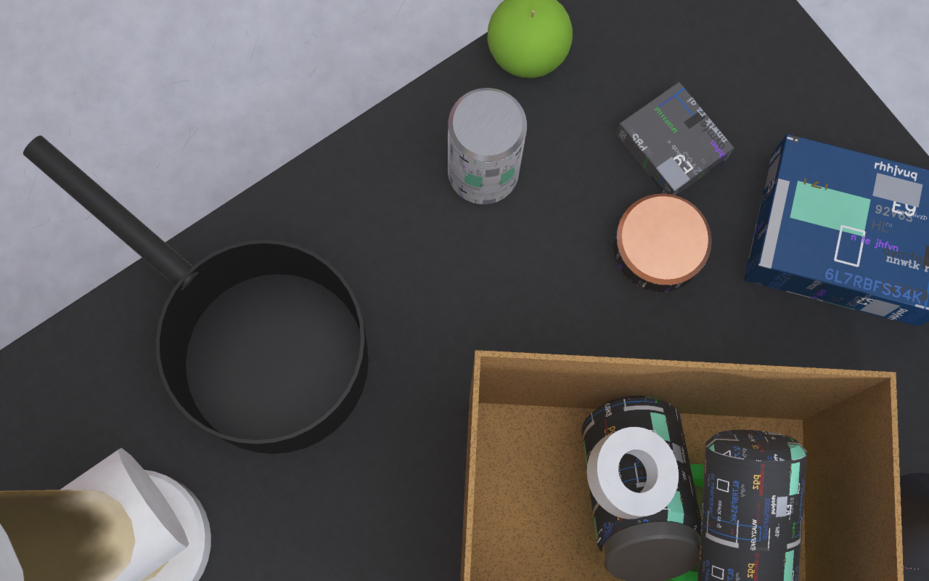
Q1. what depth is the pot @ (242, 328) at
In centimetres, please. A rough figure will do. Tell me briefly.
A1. The pot @ (242, 328) is at a depth of 108 cm.

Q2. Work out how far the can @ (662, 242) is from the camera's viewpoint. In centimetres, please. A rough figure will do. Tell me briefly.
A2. In camera coordinates, the can @ (662, 242) has a depth of 107 cm.

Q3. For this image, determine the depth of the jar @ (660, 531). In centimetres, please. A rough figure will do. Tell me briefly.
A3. In camera coordinates, the jar @ (660, 531) has a depth of 89 cm.

